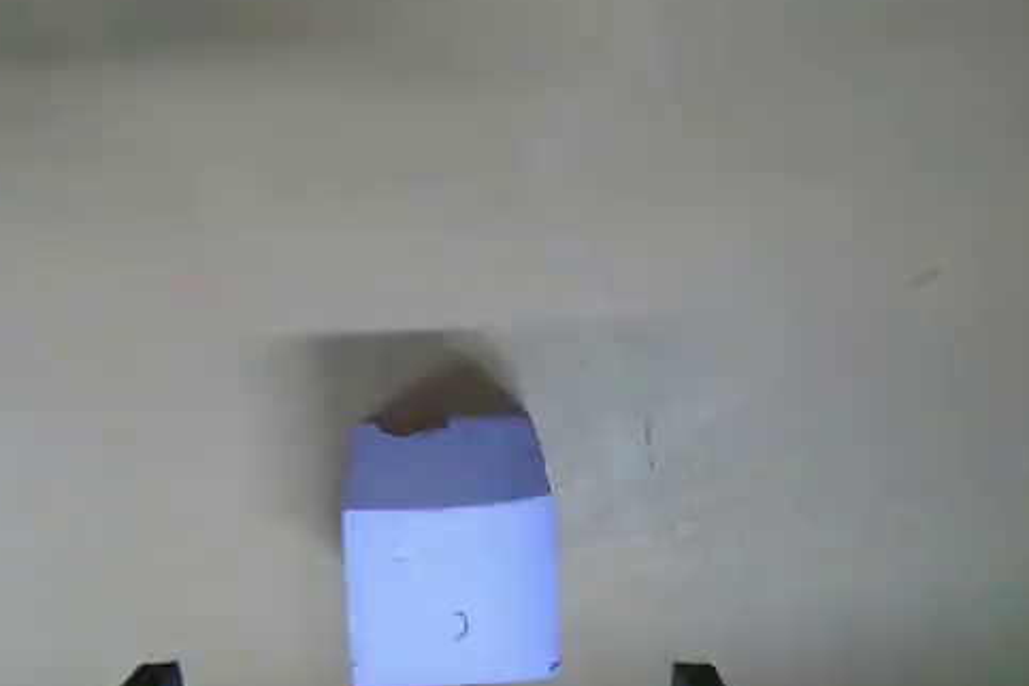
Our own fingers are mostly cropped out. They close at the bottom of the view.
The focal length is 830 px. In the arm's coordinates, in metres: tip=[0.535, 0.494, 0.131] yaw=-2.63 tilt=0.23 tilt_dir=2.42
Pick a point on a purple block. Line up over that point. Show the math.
Purple block: at (450, 557)
Going straight down, the gripper lands at: (428, 509)
Error right in the picture: about 0.005 m
Error up in the picture: about -0.013 m
Picture right, in the arm's axes = (cos(yaw), sin(yaw)) = (cos(-2.63), sin(-2.63)) = (-0.872, -0.490)
Picture up, in the arm's axes = (-sin(yaw), cos(yaw)) = (0.490, -0.872)
Move = error right * picture right + error up * picture up = 0.005 * (-0.872, -0.490) + (-0.013) * (0.490, -0.872) = (-0.011, 0.009) m
Goal = tip + move = (0.535, 0.494) + (-0.011, 0.009) = (0.524, 0.503) m
Distance to move = sqrt((-0.011)^2 + 0.009^2) = 0.014 m
Lined up before moving (within 0.02 m)? 0.014 < 0.02, so yes
